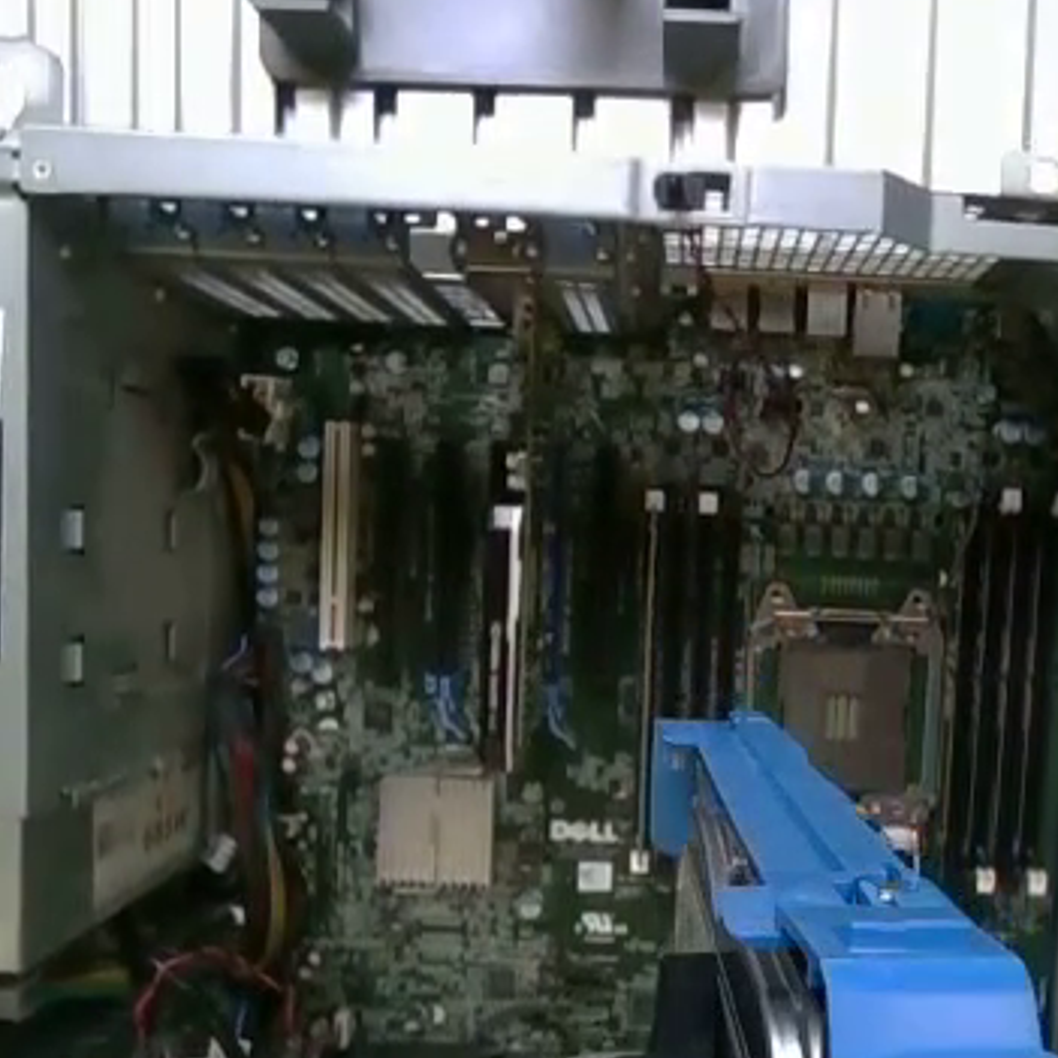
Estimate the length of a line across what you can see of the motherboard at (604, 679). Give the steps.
Physical size ≈ 29.9 cm
Edge pixels: (288, 699), (1037, 654)
Size in the image = √((1037 − 288)² + (699 − 654)²) = 750 px
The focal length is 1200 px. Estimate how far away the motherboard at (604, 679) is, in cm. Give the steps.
Distance from the camera = focal length × physical size / size in the image = 1200 × 29.9 / 750 = 47.8 cm
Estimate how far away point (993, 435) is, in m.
0.473
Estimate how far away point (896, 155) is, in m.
0.483
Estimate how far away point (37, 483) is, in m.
0.325
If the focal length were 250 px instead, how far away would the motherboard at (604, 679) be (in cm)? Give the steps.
Distance from the camera = focal length × physical size / size in the image = 250 × 29.9 / 750 = 10.0 cm
